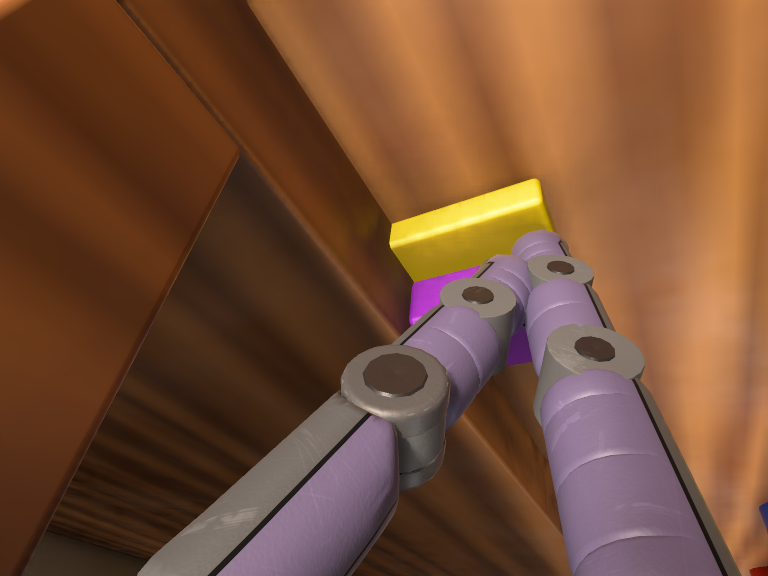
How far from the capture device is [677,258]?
16.4cm

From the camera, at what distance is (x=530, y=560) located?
35.8cm

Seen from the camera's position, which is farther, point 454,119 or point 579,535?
point 454,119

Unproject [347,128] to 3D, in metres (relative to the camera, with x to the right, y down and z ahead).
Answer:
(-0.011, -0.047, 0.139)

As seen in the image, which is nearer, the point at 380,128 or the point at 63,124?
the point at 63,124

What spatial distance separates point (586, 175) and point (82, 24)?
128 mm

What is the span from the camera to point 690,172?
0.14m

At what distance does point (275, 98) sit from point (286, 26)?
0.02m

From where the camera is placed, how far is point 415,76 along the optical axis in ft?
0.41

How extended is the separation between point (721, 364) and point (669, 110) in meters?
0.14

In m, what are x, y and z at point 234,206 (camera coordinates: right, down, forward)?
(-0.036, -0.019, 0.113)

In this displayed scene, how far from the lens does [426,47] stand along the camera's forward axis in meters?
0.12

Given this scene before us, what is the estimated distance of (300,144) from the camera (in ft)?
0.40

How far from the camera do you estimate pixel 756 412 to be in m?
0.24

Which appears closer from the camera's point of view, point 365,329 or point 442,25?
point 442,25

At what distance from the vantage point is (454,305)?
4.10 inches

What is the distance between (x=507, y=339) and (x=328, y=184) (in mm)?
63

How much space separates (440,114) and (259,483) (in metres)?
0.11

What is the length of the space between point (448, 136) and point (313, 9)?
1.91 inches

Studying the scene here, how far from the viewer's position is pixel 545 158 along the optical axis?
13.9 centimetres

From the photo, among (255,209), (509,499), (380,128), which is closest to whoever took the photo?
(255,209)

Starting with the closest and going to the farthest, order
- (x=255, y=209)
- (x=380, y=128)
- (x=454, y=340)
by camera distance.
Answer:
(x=454, y=340) < (x=255, y=209) < (x=380, y=128)

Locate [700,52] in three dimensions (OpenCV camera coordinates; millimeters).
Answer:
(76, -56, 113)
